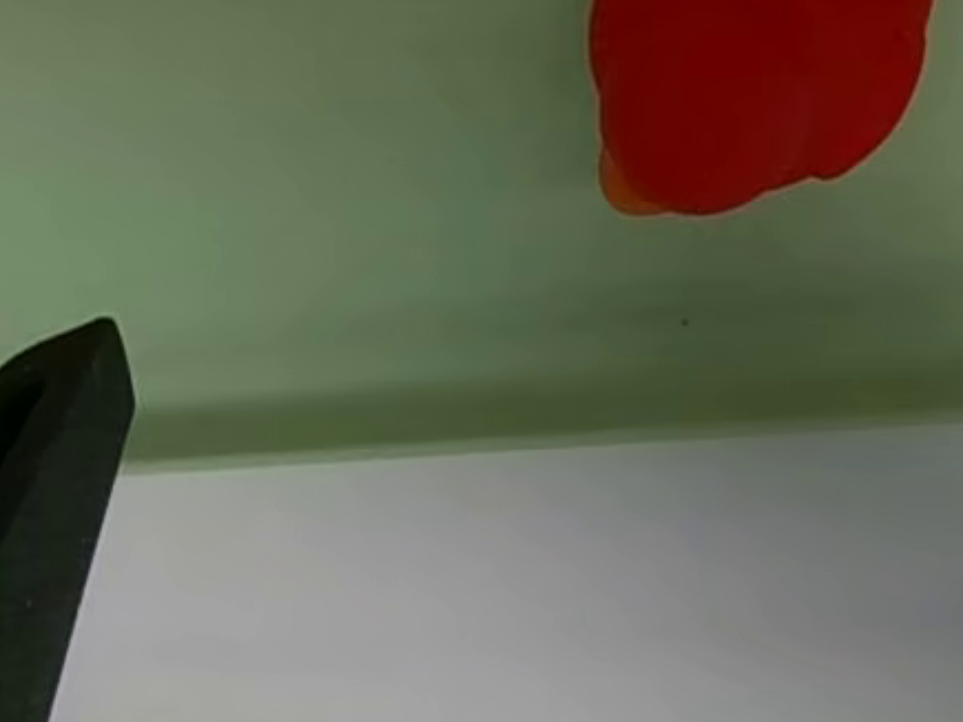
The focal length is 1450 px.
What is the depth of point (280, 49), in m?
0.228
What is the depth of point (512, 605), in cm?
27.2
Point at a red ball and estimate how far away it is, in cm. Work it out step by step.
Location: (760, 25)
Edges: (589, 25), (928, 25)
Apparent size = 928 − 589 = 339 px
True size ≈ 4.5 cm
Distance = focal length × true size ÷ apparent size = 1450 × 4.5 ÷ 339 = 19.2 cm
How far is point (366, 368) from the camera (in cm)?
25.1
